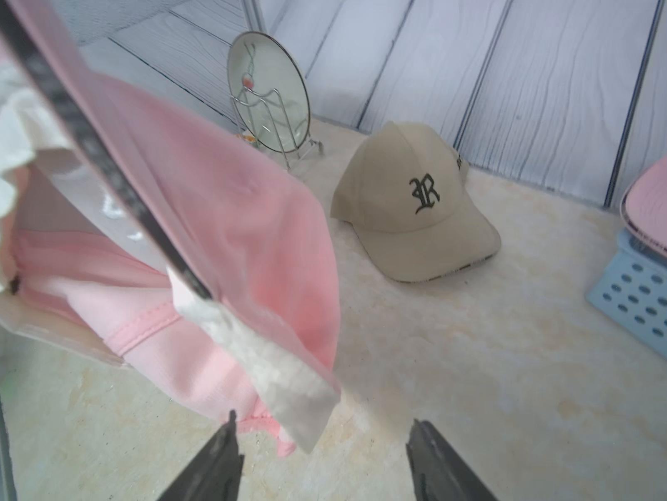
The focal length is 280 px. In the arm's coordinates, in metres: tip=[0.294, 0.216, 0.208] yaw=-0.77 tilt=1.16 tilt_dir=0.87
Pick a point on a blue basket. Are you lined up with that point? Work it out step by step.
Blue basket: at (650, 287)
Going straight down, the gripper lands at: (364, 481)
Gap right in the image ≈ 0.262 m
Gap up in the image ≈ 0.123 m
Image right, in the arm's axes = (cos(yaw), sin(yaw)) = (cos(-0.77), sin(-0.77)) = (0.718, -0.696)
Image up, in the arm's axes = (-sin(yaw), cos(yaw)) = (0.696, 0.718)
Move = gap right × image right + gap up × image up = 0.262 × (0.718, -0.696) + 0.123 × (0.696, 0.718) = (0.274, -0.094) m
New position = tip + move = (0.294, 0.216) + (0.274, -0.094) = (0.568, 0.122) m
Distance to move = √(0.274² + (-0.094)²) = 0.290 m
Lined up (within 0.02 m)? 0.290 ≥ 0.02, so no
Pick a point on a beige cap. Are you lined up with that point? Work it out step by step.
Beige cap: at (425, 234)
Going straight down, the gripper lands at: (364, 481)
Gap right in the image ≈ 0.099 m
Gap up in the image ≈ 0.238 m
Image right, in the arm's axes = (cos(yaw), sin(yaw)) = (cos(-0.77), sin(-0.77)) = (0.718, -0.696)
Image up, in the arm's axes = (-sin(yaw), cos(yaw)) = (0.696, 0.718)
Move = gap right × image right + gap up × image up = 0.099 × (0.718, -0.696) + 0.238 × (0.696, 0.718) = (0.237, 0.102) m
New position = tip + move = (0.294, 0.216) + (0.237, 0.102) = (0.531, 0.318) m
Distance to move = √(0.237² + 0.102²) = 0.258 m
Lined up (within 0.02 m)? 0.258 ≥ 0.02, so no
